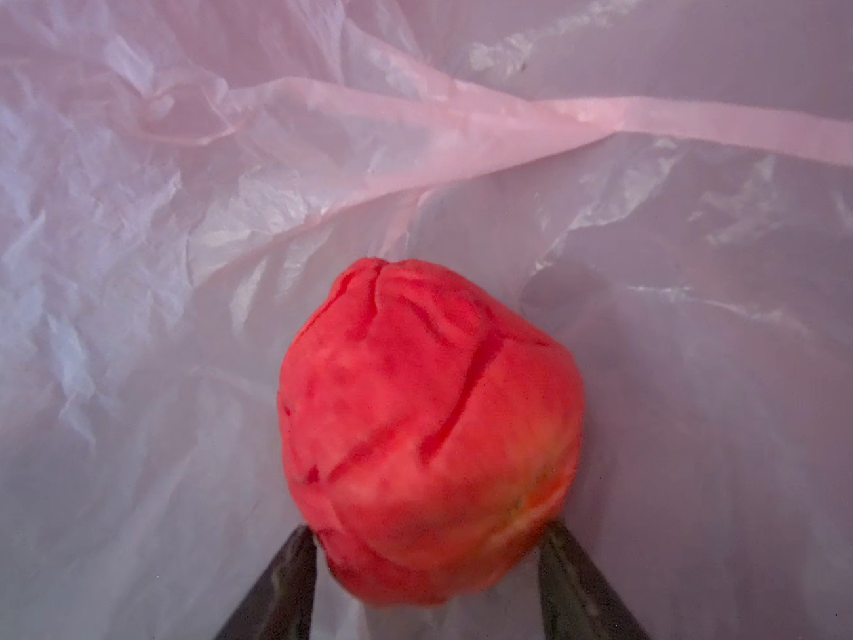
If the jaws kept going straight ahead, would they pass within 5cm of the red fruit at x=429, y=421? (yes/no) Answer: yes
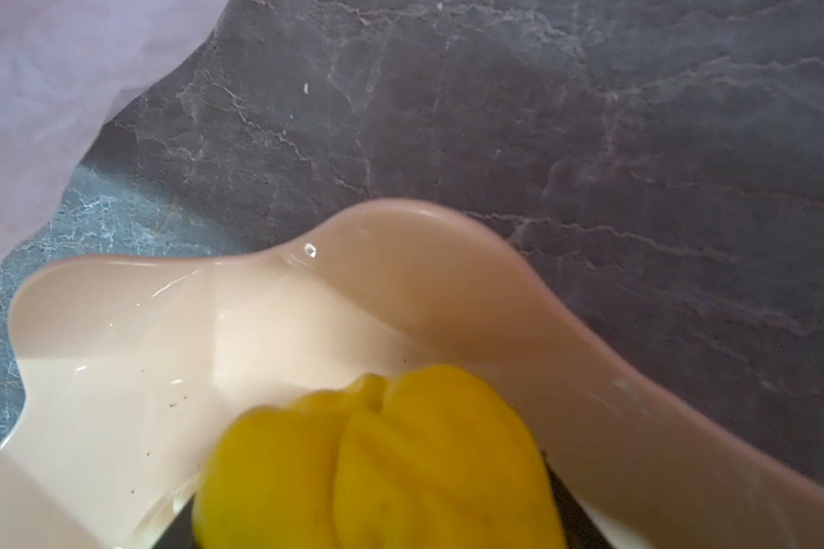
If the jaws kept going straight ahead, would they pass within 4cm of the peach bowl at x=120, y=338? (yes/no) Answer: no
